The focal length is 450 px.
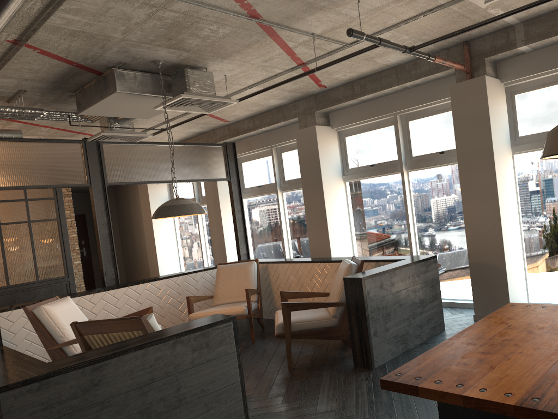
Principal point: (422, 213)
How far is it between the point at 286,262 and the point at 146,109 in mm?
2466

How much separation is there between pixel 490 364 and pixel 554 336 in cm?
40

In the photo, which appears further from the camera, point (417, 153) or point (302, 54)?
point (417, 153)

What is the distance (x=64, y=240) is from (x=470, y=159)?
5983 millimetres

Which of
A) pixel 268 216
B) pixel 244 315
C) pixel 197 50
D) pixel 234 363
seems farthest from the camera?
pixel 268 216

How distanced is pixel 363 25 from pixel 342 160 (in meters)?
2.98

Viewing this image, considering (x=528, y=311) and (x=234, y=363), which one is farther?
(x=234, y=363)

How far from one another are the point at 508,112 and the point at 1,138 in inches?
232

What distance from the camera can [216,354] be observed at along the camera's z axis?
2884 millimetres

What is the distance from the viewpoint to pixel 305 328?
14.2 ft

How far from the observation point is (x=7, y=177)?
5323mm

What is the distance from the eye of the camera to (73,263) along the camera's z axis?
31.8 feet

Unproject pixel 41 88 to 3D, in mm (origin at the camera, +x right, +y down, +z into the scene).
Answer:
(-4086, -1348, 4856)

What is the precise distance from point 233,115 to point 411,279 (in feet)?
14.8

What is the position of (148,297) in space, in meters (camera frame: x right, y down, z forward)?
(-3.47, 1.05, 5.75)

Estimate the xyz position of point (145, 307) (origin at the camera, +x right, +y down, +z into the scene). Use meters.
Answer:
(-3.49, 1.17, 5.71)

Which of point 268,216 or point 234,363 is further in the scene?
point 268,216

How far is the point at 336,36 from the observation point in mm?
4388

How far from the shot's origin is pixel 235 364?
2984mm

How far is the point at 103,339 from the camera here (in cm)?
309

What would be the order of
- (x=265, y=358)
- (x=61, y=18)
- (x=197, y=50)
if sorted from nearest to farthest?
(x=61, y=18) < (x=197, y=50) < (x=265, y=358)

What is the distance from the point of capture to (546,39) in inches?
177

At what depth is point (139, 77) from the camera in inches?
184
